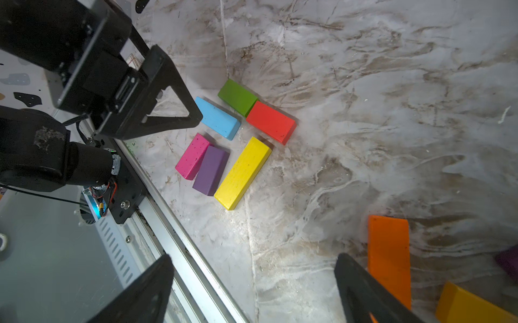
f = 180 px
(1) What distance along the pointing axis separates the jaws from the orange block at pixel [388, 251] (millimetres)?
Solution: 48 millimetres
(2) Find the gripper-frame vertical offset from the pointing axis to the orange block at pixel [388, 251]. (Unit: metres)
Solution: Down by 0.052 metres
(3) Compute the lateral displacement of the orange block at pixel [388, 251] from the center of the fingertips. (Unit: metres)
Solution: Right by 0.117 metres
